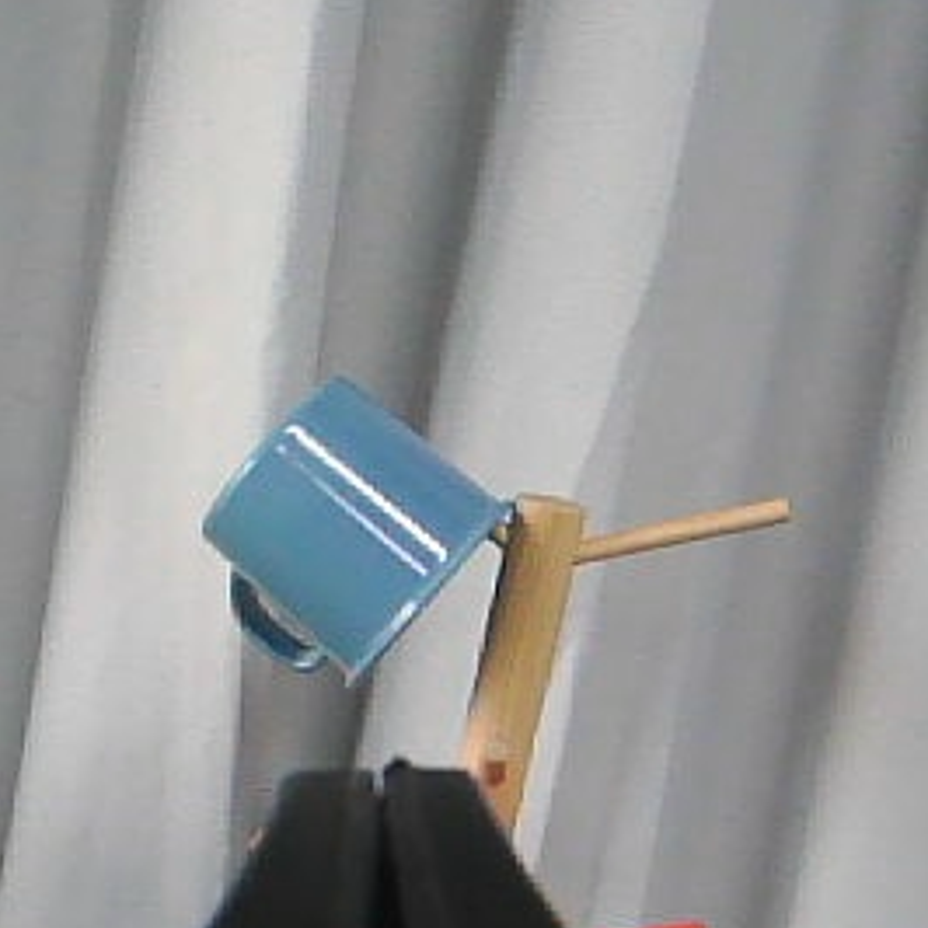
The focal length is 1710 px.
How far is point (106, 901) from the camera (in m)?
0.70
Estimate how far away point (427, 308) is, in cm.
67.2
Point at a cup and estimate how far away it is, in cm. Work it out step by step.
Pixel: (340, 521)
Endpoints: (254, 455), (421, 608)
Size in the image = √((421 − 254)² + (608 − 455)²) = 226 px
True size ≈ 6.7 cm
Depth = focal length × true size / size in the image = 1710 × 6.7 / 226 = 50.7 cm
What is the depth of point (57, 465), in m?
0.69
